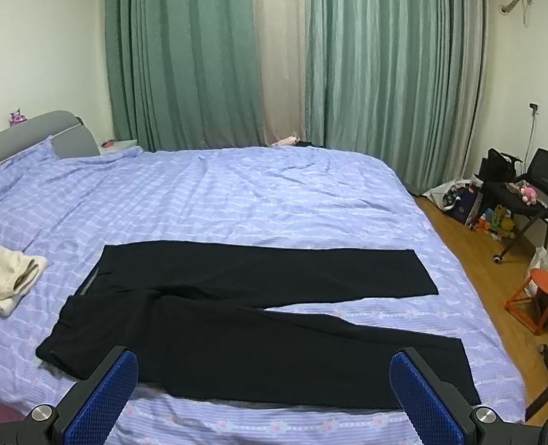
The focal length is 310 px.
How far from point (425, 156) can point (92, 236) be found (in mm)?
2589

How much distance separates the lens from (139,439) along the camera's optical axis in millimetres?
381

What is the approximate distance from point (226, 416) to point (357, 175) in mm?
1245

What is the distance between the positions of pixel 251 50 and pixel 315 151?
43.11 inches

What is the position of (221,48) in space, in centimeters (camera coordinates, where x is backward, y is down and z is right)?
(-216.8, -142.7, -40.7)

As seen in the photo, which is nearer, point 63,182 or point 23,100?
point 63,182

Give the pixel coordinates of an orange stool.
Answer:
(537, 299)

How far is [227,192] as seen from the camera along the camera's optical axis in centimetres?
118.0

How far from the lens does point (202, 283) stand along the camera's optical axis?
0.685 metres

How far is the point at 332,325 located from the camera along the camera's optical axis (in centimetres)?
59.1

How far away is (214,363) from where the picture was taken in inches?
19.92

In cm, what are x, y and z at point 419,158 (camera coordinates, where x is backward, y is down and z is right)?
(-247.7, -59.8, 129.0)

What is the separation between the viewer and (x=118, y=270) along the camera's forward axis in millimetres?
733

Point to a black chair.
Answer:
(542, 185)

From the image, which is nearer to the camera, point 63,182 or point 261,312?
point 261,312

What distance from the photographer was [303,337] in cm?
56.7

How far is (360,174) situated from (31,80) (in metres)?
2.288

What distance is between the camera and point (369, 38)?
200.6 cm

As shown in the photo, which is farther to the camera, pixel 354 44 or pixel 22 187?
pixel 354 44
